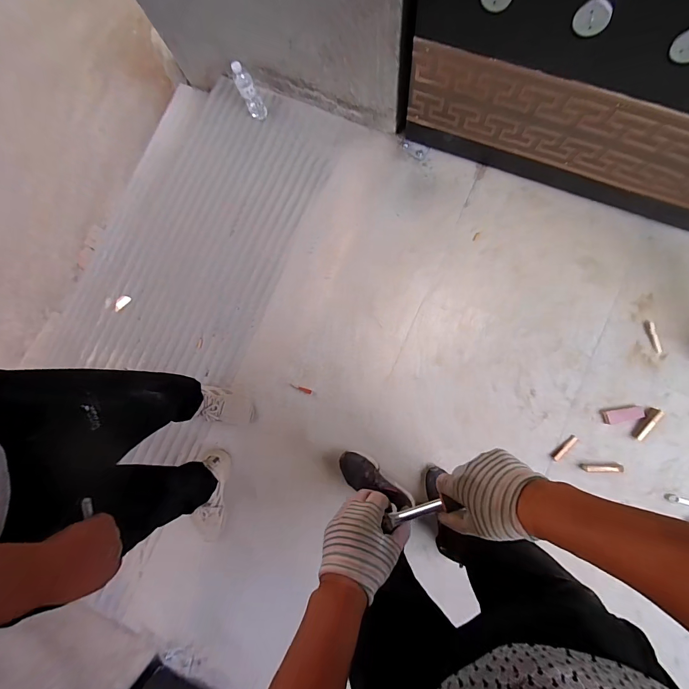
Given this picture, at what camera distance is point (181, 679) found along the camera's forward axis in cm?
113.5

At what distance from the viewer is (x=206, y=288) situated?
4.199 feet

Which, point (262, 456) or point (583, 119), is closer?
point (583, 119)

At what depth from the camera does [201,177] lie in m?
1.330

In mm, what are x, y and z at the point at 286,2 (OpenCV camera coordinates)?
(-165, -974, 973)

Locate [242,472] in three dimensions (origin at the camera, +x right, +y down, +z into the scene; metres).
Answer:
(-0.338, 0.426, 1.204)

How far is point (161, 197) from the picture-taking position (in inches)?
54.19

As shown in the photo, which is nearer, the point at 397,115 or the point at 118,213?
the point at 397,115

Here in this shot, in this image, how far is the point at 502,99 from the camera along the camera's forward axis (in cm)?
91.5

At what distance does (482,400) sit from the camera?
1177 millimetres

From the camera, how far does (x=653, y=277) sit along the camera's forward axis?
1109mm

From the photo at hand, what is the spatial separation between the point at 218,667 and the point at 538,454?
47.56 inches

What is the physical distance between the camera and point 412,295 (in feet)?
3.979

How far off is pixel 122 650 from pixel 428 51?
1936 millimetres

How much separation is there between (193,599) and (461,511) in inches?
45.30

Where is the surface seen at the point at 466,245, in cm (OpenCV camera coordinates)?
(42.7, -34.6, 120.3)

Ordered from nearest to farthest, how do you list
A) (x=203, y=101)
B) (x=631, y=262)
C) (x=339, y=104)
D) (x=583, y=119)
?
(x=583, y=119) → (x=631, y=262) → (x=339, y=104) → (x=203, y=101)

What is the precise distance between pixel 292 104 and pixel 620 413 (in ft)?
5.254

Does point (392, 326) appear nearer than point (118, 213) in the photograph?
Yes

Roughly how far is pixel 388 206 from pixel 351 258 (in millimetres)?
234

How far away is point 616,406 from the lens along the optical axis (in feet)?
3.716

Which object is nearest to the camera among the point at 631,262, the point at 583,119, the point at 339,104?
the point at 583,119

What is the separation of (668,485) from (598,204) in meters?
0.931
